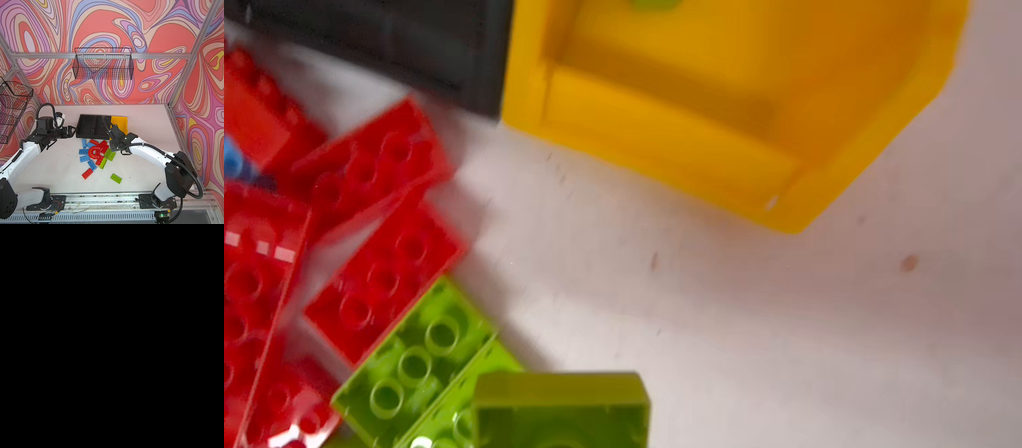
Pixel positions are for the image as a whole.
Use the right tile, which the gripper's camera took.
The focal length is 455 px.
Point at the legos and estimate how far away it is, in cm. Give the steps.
Position in the image: (384, 267)
Endpoints: (355, 253), (412, 307)
Size in the image = √((412 - 355)² + (307 - 253)²) = 79 px
Physical size ≈ 3.1 cm
Depth = focal length × physical size / size in the image = 455 × 3.1 / 79 = 17.9 cm
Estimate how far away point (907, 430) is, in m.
0.200
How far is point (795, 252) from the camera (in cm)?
20.5
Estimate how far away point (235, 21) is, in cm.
18.8
